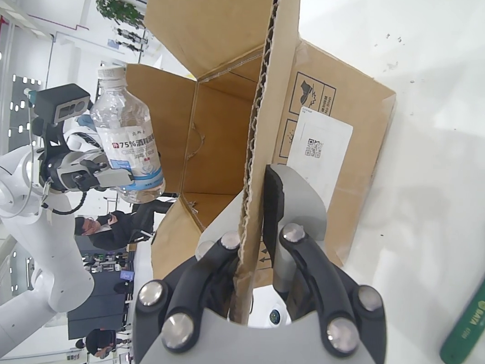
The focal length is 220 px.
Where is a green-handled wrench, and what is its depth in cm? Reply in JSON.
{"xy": [456, 347], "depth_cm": 18.2}
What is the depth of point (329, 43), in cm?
36.6
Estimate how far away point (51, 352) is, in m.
4.17
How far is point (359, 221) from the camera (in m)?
0.29
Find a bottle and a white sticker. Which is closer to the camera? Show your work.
Bottle: pixel (120, 118), depth ≈ 25.9 cm
White sticker: pixel (321, 138), depth ≈ 18.8 cm
Depths: 18.8 < 25.9
Closer: white sticker
